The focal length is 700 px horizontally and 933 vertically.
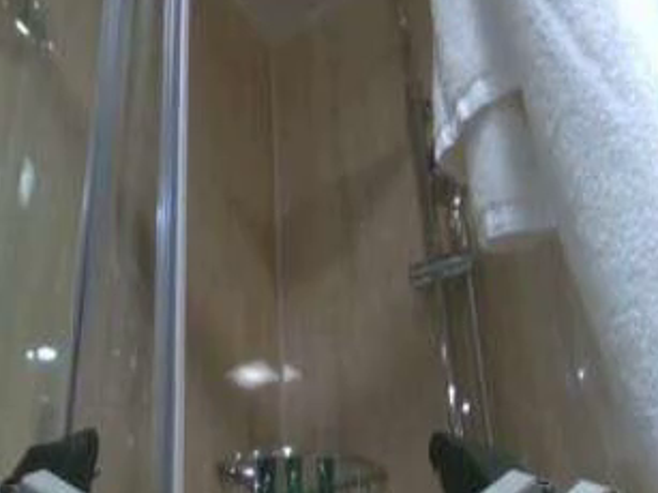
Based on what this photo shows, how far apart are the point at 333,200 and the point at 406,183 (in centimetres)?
16.2

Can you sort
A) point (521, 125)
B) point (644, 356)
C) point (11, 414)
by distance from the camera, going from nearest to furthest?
point (644, 356)
point (521, 125)
point (11, 414)

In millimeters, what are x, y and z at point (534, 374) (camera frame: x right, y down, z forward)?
(317, 150, 1163)

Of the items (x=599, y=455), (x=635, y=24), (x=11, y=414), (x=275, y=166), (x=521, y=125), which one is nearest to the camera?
(x=635, y=24)

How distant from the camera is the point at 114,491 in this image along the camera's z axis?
0.457 meters

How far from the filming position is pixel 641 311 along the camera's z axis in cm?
37.8

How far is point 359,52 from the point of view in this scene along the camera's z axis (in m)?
1.516

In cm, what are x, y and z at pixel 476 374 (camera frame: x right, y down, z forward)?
(23.6, 15.6, 119.8)

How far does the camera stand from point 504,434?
116.0cm

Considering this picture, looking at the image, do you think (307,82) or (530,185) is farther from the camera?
(307,82)

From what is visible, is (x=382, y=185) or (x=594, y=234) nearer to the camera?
(x=594, y=234)

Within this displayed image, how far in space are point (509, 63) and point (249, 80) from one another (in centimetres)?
111.2

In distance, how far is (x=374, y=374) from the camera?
130.1 cm

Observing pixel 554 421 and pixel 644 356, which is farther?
pixel 554 421

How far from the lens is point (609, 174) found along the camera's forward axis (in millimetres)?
400

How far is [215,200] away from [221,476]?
0.398 meters

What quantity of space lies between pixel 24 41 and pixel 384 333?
767 millimetres

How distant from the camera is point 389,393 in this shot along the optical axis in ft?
4.192

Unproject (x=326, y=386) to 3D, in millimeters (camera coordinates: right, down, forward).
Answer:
(-10, 199, 1347)

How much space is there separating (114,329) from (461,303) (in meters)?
0.824

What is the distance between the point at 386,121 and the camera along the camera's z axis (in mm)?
1430

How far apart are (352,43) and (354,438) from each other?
639 mm

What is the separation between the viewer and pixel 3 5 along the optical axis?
82.3cm
